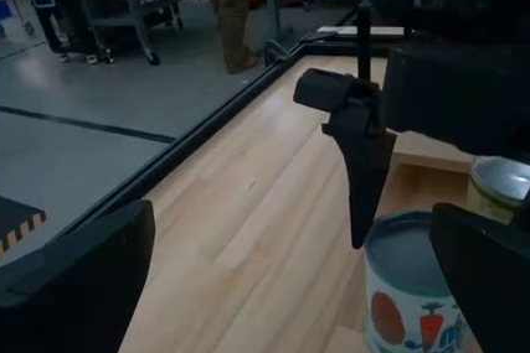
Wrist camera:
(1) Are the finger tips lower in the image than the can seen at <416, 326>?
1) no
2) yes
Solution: 1
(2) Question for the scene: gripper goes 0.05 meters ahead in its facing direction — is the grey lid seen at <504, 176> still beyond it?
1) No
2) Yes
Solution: 2
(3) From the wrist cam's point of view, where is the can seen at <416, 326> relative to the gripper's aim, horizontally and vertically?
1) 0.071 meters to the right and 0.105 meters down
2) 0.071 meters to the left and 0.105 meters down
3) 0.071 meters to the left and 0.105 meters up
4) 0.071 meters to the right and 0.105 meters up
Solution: 1
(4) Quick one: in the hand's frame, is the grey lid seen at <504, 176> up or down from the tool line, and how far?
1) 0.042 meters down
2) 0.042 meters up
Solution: 1
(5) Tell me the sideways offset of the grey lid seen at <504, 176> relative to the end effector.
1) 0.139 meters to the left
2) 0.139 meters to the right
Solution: 2
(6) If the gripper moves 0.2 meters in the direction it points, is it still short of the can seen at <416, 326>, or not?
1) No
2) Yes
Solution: 1
